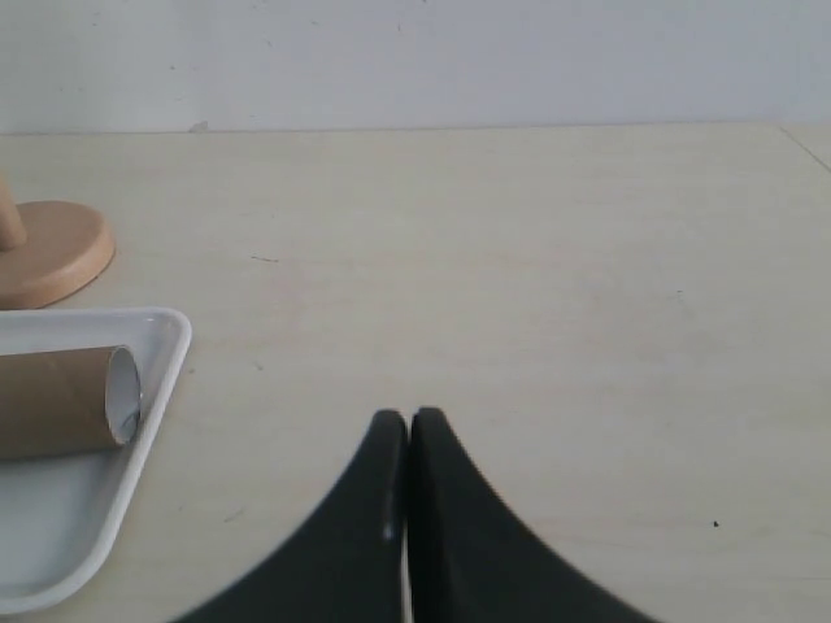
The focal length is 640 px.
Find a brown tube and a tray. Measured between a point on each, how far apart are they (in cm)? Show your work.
Brown tube: pixel (68, 401), depth ≈ 30.5 cm
Tray: pixel (61, 505), depth ≈ 31.0 cm
Difference across the image ≈ 5.1 cm
Depth difference = 31.0 - 30.5 = 0.5 cm
Distance = √(difference across the image² + depth difference²) = √(5.1² + 0.5²) = 5.1 cm
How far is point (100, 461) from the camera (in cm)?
33.1
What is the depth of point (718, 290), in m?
0.438
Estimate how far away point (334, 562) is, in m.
0.069
